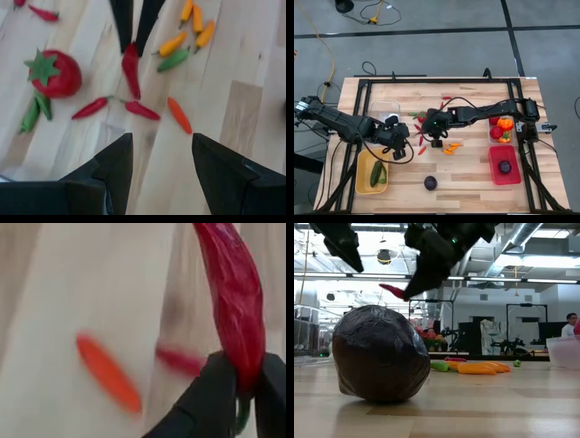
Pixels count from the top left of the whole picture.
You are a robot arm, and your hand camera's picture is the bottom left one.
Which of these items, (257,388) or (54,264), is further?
(54,264)

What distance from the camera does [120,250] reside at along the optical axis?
266 millimetres

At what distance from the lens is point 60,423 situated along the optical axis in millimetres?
237

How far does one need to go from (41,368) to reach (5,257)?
0.256 feet

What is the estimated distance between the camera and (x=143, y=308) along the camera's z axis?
0.252 metres

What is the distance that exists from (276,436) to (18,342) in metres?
0.196

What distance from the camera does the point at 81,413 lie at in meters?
0.237

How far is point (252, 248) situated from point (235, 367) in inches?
7.00

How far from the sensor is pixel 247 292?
0.333ft

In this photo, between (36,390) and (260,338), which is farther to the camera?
(36,390)

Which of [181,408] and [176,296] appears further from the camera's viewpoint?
[176,296]

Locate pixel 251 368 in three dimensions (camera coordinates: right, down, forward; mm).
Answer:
(27, 9, 98)

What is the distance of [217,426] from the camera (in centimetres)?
7.0

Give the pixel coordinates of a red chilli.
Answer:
(228, 292)

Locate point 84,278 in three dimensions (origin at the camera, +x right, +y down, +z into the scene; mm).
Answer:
(-35, -33, 262)

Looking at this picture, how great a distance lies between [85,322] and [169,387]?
0.064 m

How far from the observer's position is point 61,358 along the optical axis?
24.8 cm

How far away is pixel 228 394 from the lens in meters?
0.083
